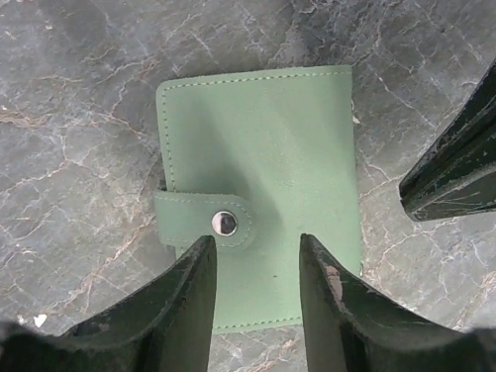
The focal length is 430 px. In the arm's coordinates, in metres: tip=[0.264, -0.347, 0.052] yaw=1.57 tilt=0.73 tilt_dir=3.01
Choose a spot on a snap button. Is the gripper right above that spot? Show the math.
Snap button: at (225, 223)
Going straight down, the gripper lands at: (253, 236)
Error right in the image ≈ -0.010 m
Error up in the image ≈ 0.005 m
Image right, in the arm's axes = (cos(yaw), sin(yaw)) = (cos(1.57), sin(1.57)) = (0.001, 1.000)
Image up, in the arm's axes = (-sin(yaw), cos(yaw)) = (-1.000, 0.001)
Move = error right × image right + error up × image up = -0.010 × (0.001, 1.000) + 0.005 × (-1.000, 0.001) = (-0.005, -0.010) m
New position = tip + move = (0.264, -0.347) + (-0.005, -0.010) = (0.259, -0.357) m
Distance to move = √((-0.005)² + (-0.010)²) = 0.011 m
Lined up (within 0.02 m)? 0.011 < 0.02, so yes
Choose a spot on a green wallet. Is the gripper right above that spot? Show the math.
Green wallet: at (256, 127)
Going straight down, the gripper lands at: (253, 236)
Error right in the image ≈ 0.003 m
Error up in the image ≈ 0.041 m
Image right, in the arm's axes = (cos(yaw), sin(yaw)) = (cos(1.57), sin(1.57)) = (0.001, 1.000)
Image up, in the arm's axes = (-sin(yaw), cos(yaw)) = (-1.000, 0.001)
Move = error right × image right + error up × image up = 0.003 × (0.001, 1.000) + 0.041 × (-1.000, 0.001) = (-0.041, 0.003) m
New position = tip + move = (0.264, -0.347) + (-0.041, 0.003) = (0.223, -0.344) m
Distance to move = √((-0.041)² + 0.003²) = 0.041 m
Lined up (within 0.02 m)? 0.041 ≥ 0.02, so no
